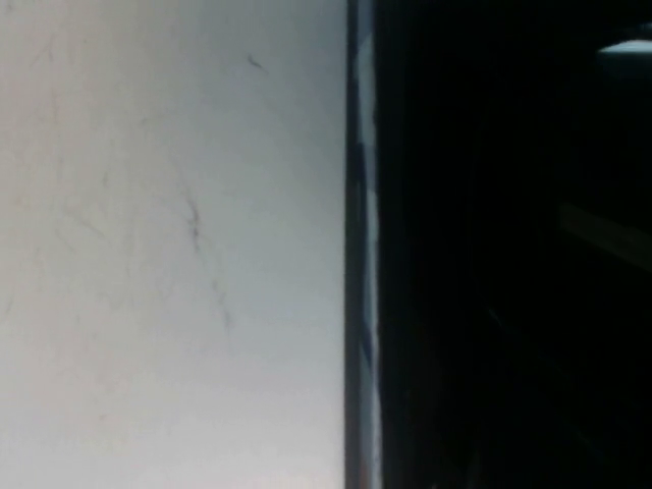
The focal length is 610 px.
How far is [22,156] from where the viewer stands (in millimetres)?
123

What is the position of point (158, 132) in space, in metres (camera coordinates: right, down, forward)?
(-0.032, -0.024, 0.122)

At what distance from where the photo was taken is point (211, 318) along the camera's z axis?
0.13 meters

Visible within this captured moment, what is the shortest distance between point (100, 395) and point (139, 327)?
18 mm

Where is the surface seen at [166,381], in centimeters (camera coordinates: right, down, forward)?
(-3.3, 2.8, 13.3)

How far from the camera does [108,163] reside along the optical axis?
123mm

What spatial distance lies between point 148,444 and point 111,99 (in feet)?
0.24

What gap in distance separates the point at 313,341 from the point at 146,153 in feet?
0.17

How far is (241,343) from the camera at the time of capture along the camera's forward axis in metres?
0.13

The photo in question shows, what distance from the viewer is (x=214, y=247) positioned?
12.7cm

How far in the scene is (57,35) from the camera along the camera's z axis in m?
0.12

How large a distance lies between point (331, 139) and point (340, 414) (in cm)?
6.0

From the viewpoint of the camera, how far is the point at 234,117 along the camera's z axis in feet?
0.40

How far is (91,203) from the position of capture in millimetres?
125

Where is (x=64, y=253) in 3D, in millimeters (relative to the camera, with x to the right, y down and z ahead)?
(-52, 0, 127)

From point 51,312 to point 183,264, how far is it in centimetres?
3.0

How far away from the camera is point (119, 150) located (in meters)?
0.12
